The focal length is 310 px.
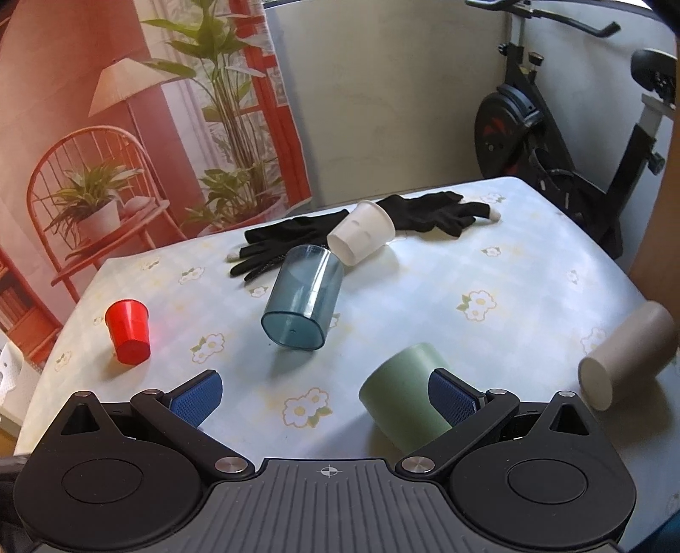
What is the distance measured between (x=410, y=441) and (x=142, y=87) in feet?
3.252

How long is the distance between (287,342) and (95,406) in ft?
0.828

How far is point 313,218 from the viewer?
1.576ft

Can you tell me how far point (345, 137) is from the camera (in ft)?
4.120

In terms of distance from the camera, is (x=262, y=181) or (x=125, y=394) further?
(x=262, y=181)

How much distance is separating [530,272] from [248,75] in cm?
95.5

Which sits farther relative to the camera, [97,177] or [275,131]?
[275,131]

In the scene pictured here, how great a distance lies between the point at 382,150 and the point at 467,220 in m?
1.064

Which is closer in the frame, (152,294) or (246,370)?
(246,370)

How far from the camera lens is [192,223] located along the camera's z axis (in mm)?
963

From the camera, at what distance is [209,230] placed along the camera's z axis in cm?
101.1

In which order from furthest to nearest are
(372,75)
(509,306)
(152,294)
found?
(372,75) > (152,294) > (509,306)

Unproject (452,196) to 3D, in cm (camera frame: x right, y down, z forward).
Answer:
(19.0, -15.0, 43.1)

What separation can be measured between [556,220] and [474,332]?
278 millimetres

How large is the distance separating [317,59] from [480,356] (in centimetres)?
125.0

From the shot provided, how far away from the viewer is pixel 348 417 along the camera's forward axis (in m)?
0.264

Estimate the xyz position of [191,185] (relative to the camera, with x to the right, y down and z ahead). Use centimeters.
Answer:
(-42.3, -35.1, 89.3)

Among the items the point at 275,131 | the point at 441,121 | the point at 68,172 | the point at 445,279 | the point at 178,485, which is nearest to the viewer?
the point at 178,485

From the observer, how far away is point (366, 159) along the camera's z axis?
1335mm

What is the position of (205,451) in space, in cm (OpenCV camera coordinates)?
(-2.7, 3.4, 6.1)

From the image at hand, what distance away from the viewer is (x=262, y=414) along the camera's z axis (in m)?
0.282

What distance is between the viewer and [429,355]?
8.51 inches

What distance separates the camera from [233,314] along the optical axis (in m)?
0.386
